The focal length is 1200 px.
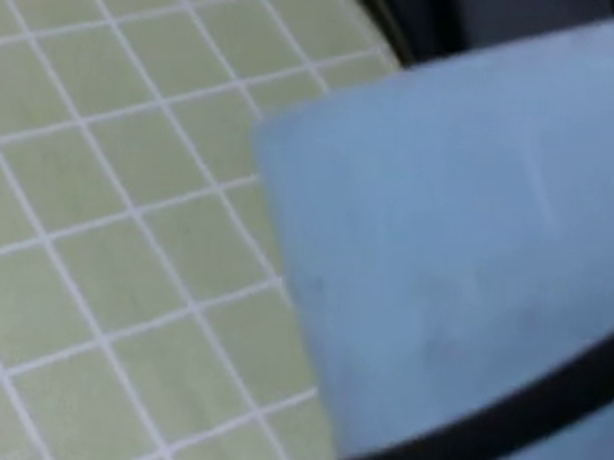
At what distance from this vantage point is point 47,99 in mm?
495

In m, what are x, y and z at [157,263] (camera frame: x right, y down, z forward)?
(-0.058, 0.013, 0.465)

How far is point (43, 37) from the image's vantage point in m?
0.515

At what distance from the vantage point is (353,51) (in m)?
0.581

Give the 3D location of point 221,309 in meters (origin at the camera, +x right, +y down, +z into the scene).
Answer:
(-0.033, 0.030, 0.464)

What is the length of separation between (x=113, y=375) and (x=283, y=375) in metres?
0.068

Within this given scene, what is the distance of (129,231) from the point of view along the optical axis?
0.469 meters

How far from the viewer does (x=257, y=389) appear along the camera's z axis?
0.449 meters

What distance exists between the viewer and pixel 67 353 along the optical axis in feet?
1.395

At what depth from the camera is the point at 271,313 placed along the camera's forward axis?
0.472 metres

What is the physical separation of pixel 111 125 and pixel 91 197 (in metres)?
0.041

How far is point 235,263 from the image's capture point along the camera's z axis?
480 millimetres

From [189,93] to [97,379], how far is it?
0.154 metres

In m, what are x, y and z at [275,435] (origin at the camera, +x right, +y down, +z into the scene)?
(-0.011, 0.075, 0.440)

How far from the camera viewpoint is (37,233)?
0.452 meters
